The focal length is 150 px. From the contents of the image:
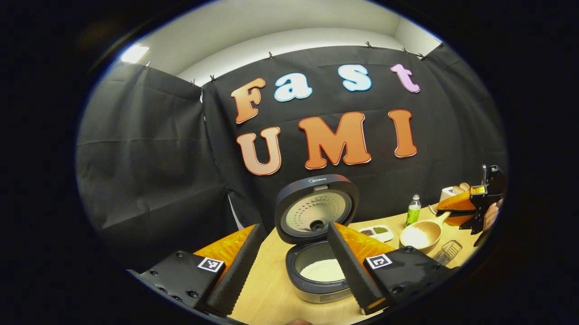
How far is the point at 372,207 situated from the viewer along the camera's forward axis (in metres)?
0.71

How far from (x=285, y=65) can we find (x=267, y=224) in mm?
1355

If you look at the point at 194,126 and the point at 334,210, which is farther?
the point at 194,126

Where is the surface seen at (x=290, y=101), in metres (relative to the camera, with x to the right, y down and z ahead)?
(0.007, -0.426, 0.786)

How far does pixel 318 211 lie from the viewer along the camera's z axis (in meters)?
0.36

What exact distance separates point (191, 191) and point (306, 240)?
718 mm

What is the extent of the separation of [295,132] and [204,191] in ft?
2.35

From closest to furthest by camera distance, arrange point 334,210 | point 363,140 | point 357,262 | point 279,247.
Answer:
point 357,262, point 334,210, point 279,247, point 363,140

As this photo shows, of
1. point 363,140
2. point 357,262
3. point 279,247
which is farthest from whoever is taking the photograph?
point 363,140

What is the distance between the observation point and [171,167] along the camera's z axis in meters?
0.60

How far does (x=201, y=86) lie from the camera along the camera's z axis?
993 mm

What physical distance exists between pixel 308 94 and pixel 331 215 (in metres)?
0.74

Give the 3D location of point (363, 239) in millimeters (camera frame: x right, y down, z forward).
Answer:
(63, 72, 96)

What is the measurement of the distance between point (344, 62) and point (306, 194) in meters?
0.95

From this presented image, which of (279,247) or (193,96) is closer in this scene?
(279,247)

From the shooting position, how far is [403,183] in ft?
2.08

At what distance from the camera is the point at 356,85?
656 mm

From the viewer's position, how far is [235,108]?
0.91 meters

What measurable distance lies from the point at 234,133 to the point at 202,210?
0.62m

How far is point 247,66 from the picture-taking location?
2.818ft

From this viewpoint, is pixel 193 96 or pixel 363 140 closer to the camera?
pixel 363 140

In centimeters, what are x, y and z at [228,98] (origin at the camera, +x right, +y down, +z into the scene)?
(-46.4, -57.3, 92.6)

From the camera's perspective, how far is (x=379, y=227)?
0.58 meters
